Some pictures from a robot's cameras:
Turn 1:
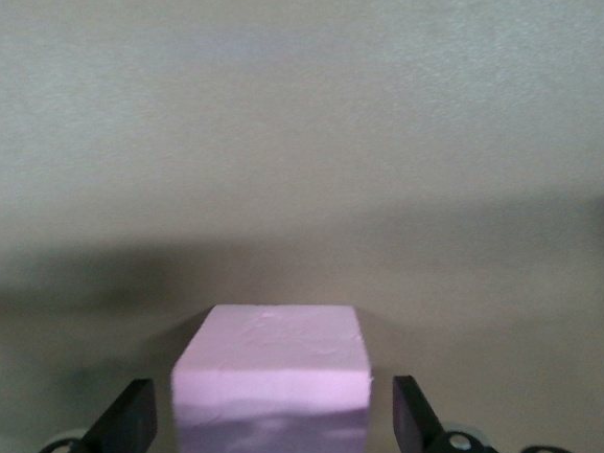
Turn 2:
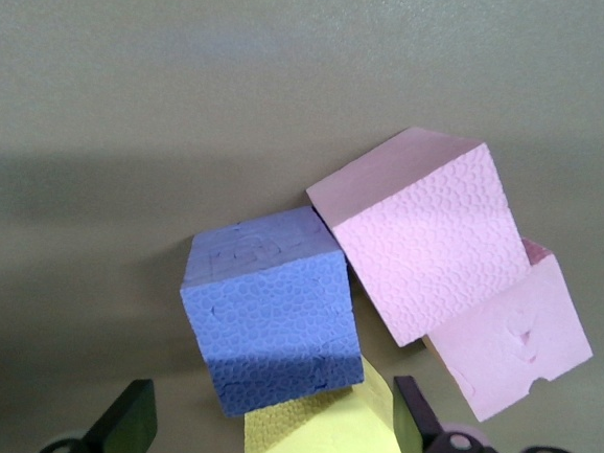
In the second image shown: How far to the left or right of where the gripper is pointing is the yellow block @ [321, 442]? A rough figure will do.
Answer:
Right: 0.02m.
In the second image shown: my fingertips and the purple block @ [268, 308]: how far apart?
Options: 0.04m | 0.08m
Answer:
0.04m
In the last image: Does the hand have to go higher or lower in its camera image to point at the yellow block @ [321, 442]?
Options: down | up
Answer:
down
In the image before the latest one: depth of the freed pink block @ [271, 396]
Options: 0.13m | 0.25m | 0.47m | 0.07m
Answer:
0.13m
